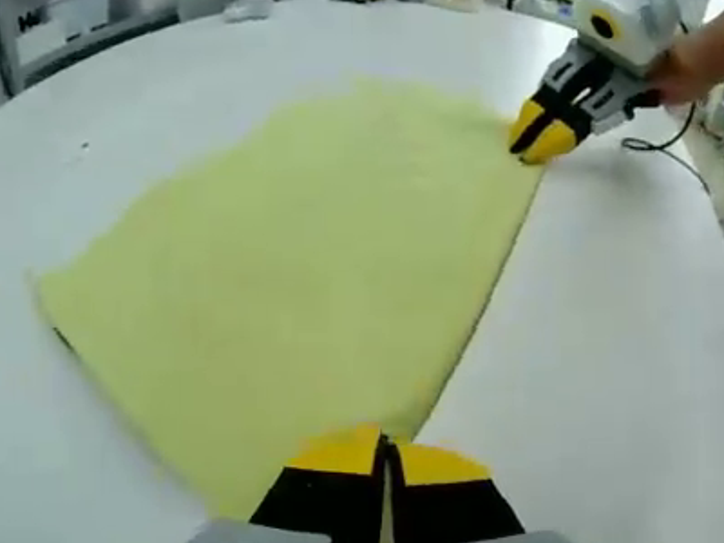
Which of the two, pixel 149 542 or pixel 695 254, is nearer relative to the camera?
pixel 149 542

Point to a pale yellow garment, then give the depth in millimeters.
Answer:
(299,270), 194 millimeters

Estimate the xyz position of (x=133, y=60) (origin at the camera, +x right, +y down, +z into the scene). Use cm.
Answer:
(-43.4, -38.6, 54.2)

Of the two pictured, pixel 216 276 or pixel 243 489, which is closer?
pixel 243 489

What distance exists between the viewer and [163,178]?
255mm

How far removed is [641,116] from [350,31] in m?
0.55

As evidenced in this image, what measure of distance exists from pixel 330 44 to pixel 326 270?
1.680 ft

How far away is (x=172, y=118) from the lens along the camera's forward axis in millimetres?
333

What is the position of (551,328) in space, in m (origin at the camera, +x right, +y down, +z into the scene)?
(0.096, 0.029, 0.177)

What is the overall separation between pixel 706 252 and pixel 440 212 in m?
0.25

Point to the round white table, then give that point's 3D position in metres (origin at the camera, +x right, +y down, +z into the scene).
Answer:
[618, 381], at (0.126, 0.055, 0.154)

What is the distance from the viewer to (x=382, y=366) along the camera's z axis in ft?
0.52

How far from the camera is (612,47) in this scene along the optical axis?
0.728 feet

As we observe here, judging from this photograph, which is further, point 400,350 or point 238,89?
point 238,89

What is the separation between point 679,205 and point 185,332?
1.387ft

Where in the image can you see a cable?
[663,147]

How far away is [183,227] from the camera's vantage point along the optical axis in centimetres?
21.4

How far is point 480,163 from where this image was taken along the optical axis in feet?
0.92

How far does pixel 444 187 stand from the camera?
0.25 meters

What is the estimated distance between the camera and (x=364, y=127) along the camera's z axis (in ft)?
1.02
